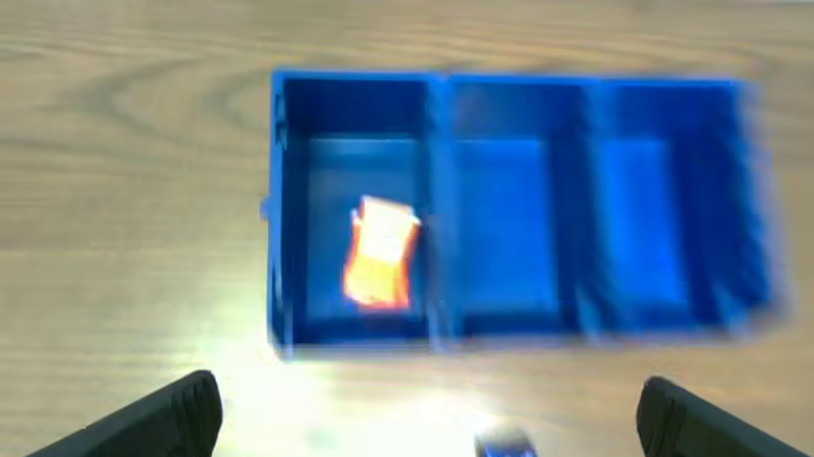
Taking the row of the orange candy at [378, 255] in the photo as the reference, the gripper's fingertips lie below it.
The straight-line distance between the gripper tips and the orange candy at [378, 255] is 7.7 in.
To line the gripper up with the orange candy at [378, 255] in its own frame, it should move 1.5 in left and 2.4 in down.
